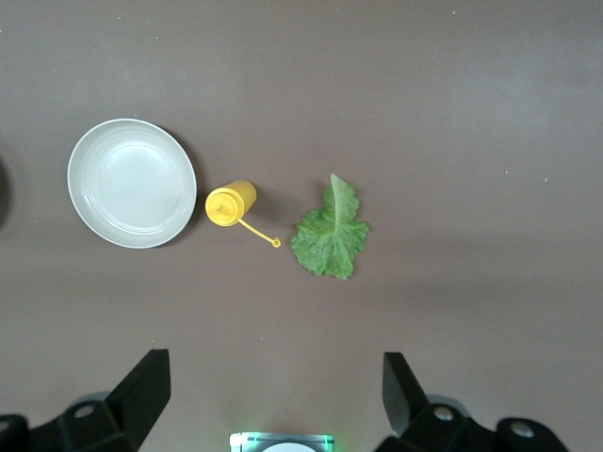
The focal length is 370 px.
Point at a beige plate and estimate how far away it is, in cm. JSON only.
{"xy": [132, 183], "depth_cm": 57.3}
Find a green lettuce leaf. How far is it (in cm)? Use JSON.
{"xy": [330, 235], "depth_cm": 57.4}
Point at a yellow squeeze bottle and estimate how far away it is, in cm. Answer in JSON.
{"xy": [231, 204], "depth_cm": 43.2}
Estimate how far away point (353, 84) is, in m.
0.543
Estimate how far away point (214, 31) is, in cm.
52.8
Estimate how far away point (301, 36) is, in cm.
52.9
